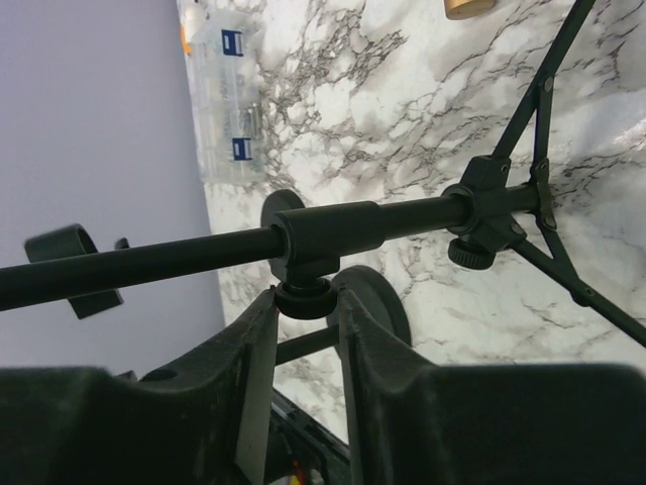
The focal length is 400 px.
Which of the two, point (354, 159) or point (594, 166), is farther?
point (354, 159)

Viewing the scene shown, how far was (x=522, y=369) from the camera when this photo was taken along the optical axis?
0.112 ft

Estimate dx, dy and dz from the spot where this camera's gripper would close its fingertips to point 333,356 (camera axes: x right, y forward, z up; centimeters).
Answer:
(1.5, 28.5, -10.2)

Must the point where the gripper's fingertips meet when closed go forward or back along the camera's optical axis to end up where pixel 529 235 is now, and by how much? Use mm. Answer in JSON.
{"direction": "forward", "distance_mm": 73}

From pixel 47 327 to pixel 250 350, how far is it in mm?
744

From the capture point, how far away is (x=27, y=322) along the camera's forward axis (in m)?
0.651

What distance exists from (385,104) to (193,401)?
0.950ft

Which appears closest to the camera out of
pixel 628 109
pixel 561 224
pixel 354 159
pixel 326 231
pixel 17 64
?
pixel 326 231

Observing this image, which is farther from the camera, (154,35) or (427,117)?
(154,35)

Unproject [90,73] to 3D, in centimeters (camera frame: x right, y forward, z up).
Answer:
(-41.6, 69.2, 30.3)

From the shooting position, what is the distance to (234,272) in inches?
26.68

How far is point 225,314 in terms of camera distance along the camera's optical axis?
769 millimetres

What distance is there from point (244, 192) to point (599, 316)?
1.542 ft

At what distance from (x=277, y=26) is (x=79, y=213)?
0.496 metres

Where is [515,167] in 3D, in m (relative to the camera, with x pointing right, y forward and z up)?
(0.107, 0.223, 0.044)

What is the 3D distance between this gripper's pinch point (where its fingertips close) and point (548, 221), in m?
0.120

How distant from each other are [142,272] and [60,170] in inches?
27.92

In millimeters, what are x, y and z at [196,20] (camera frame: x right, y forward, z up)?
(-188, 571, 326)

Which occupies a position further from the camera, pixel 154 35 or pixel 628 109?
pixel 154 35

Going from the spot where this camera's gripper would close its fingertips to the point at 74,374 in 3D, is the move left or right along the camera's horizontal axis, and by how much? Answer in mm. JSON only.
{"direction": "left", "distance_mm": 16}

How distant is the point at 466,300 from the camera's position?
26.7 cm

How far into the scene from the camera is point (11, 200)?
639mm

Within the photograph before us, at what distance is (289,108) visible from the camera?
429 millimetres

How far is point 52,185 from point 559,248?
2.485 feet

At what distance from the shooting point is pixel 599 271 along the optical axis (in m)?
0.195

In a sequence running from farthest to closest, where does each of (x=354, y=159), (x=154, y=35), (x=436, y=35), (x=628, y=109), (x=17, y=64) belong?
1. (x=154, y=35)
2. (x=17, y=64)
3. (x=354, y=159)
4. (x=436, y=35)
5. (x=628, y=109)

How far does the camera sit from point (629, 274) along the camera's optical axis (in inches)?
7.24
